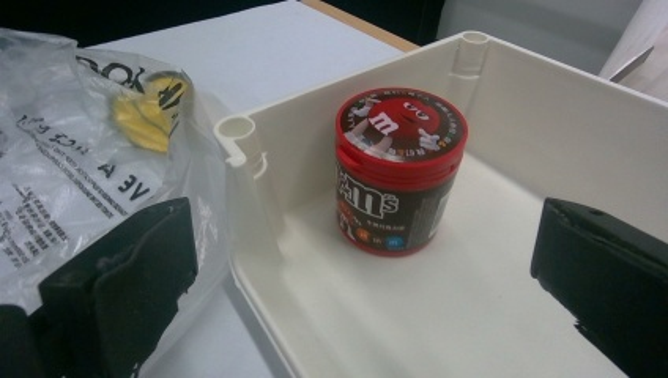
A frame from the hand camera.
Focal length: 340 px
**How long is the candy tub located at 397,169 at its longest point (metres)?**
0.092 metres

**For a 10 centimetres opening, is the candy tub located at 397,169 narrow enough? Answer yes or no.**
yes

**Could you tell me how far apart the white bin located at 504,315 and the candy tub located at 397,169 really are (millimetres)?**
99 millimetres

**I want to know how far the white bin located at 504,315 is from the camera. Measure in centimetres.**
17.5 centimetres

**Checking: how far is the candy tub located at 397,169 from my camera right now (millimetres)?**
148 millimetres

